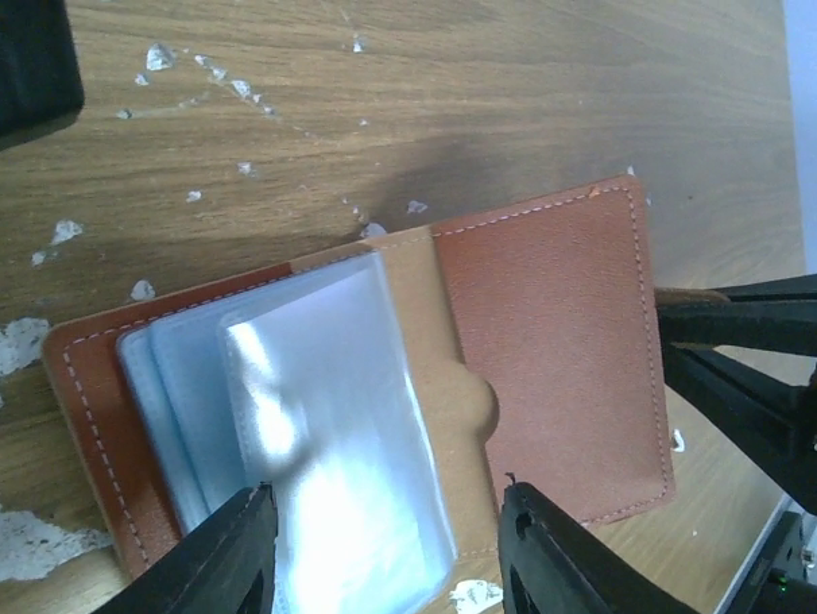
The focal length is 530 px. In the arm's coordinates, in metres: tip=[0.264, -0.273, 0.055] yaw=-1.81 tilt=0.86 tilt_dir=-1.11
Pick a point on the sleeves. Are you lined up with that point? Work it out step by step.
Sleeves: pixel (320, 432)
Where the gripper would land if it went straight down: (313, 495)
Offset right in the picture ≈ 0.001 m
Offset up in the picture ≈ 0.014 m
Picture right, in the arm's axes = (cos(yaw), sin(yaw)) = (cos(-1.81), sin(-1.81)) = (-0.237, -0.972)
Picture up, in the arm's axes = (-sin(yaw), cos(yaw)) = (0.972, -0.237)
Move = offset right * picture right + offset up * picture up = 0.001 * (-0.237, -0.972) + 0.014 * (0.972, -0.237) = (0.013, -0.004) m
New position = tip + move = (0.264, -0.273) + (0.013, -0.004) = (0.277, -0.277) m
Distance to move = sqrt(0.013^2 + (-0.004)^2) = 0.014 m
Lined up (within 0.02 m)? 0.014 < 0.02, so yes
